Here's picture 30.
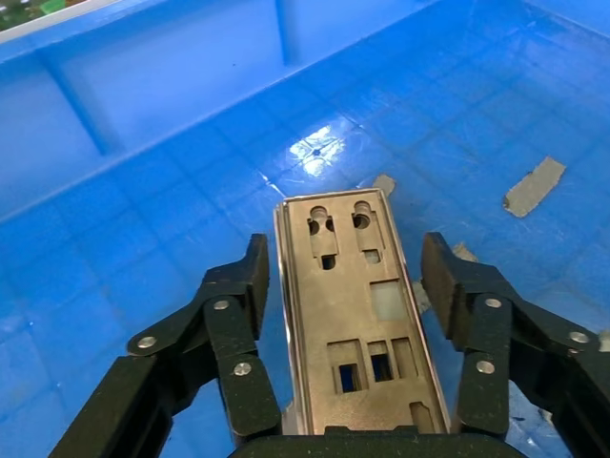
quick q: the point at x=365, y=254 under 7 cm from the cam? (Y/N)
N
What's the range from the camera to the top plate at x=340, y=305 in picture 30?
15.8 cm
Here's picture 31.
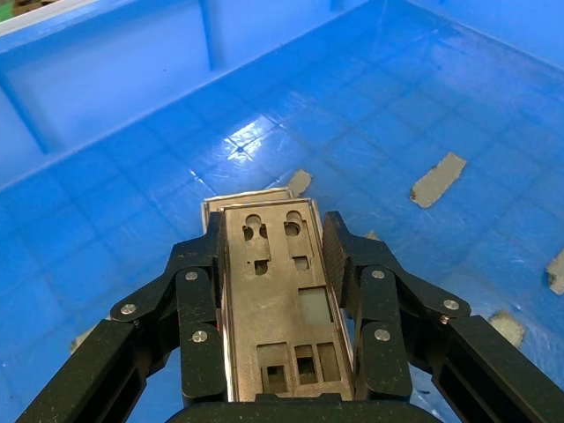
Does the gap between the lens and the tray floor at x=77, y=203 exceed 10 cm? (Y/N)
Y
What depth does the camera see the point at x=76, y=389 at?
7.8 cm
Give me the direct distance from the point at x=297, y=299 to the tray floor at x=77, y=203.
15.5 cm
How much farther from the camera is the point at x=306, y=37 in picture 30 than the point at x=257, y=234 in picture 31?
11.7 cm
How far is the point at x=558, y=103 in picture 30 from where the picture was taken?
26.7 cm
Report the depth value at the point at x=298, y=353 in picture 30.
14.9 cm
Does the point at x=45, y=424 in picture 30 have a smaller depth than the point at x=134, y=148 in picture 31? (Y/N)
Y
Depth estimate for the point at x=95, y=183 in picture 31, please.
23.5 cm
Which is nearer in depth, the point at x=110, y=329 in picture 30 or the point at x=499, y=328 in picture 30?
the point at x=499, y=328 in picture 30
